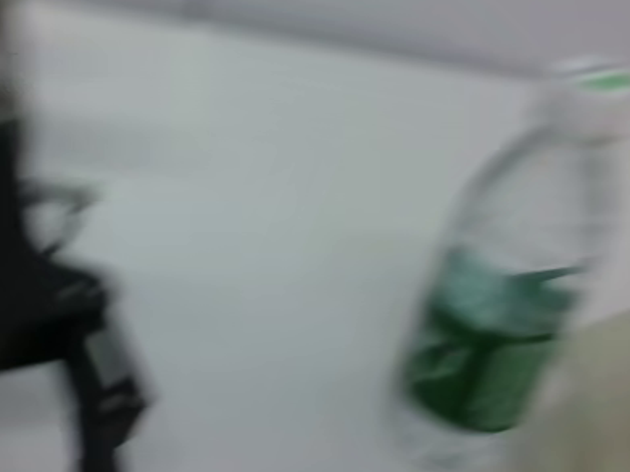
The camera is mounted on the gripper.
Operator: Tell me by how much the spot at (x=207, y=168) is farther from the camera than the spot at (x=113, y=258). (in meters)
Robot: approximately 0.093 m
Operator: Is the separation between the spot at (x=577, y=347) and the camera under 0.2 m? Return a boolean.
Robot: false
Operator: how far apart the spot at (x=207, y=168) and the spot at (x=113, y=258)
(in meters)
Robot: approximately 0.114 m
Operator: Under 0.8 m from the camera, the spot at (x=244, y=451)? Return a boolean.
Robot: true
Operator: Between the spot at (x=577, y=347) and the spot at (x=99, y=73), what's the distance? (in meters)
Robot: approximately 0.388 m
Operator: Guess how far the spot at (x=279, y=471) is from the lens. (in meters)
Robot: approximately 0.412 m
